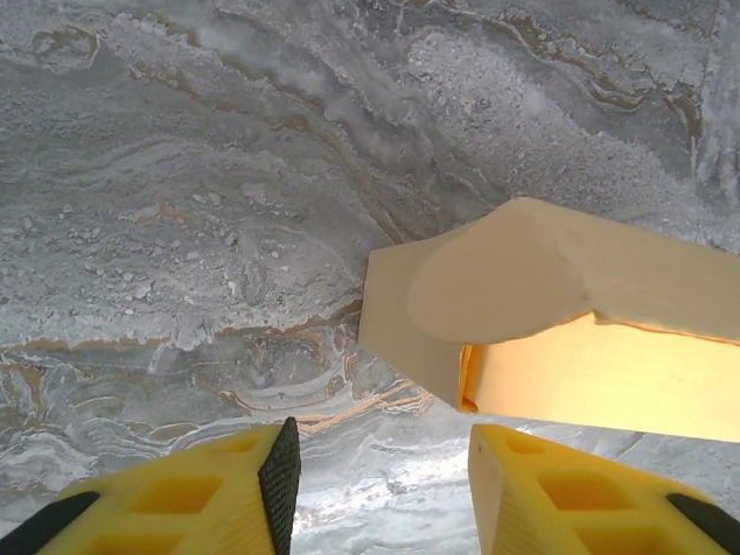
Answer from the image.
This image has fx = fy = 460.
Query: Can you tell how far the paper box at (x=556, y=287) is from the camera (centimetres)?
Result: About 8.1 cm
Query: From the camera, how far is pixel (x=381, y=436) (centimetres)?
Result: About 19.9 cm
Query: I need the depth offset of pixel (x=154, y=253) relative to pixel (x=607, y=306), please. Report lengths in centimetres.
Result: About 10.2 cm
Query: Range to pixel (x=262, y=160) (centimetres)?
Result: About 18.6 cm
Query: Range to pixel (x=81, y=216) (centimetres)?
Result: About 17.0 cm
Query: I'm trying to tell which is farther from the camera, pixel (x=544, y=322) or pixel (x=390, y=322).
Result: Pixel (x=390, y=322)
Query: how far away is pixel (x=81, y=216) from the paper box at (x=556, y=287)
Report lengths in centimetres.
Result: About 16.8 cm
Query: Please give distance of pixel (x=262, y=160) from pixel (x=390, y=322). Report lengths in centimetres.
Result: About 8.5 cm
